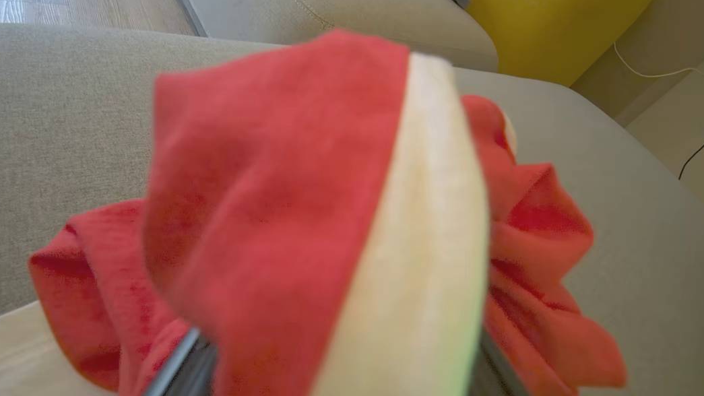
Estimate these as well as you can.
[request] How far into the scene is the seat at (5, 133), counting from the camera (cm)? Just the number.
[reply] 16.2
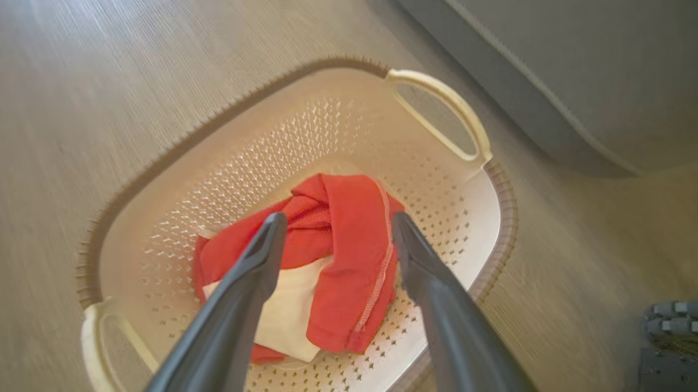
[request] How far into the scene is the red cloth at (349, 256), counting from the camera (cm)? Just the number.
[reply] 23.9
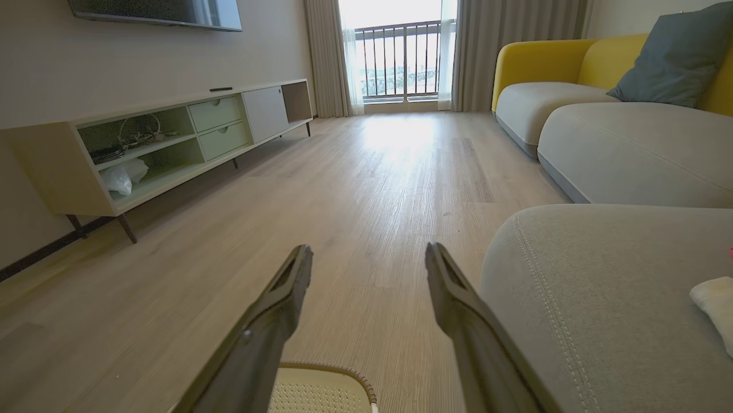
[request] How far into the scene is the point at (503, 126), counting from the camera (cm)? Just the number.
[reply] 213.5
